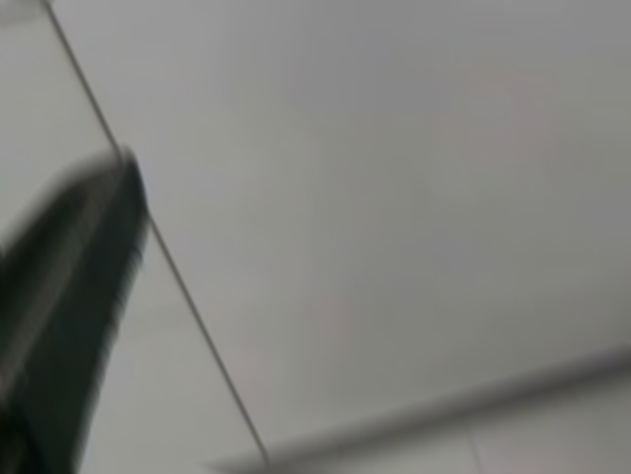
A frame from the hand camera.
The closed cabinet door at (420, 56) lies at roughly 35.5 cm from the camera.
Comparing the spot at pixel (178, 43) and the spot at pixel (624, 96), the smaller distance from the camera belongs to the spot at pixel (178, 43).
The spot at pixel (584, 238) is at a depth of 50.3 cm.
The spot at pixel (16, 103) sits 33.2 cm from the camera.
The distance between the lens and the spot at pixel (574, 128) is 41.6 cm.
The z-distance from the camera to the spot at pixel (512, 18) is 35.0 cm.
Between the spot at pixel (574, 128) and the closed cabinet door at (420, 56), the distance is 11.1 cm.
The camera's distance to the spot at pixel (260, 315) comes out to 48.8 cm.
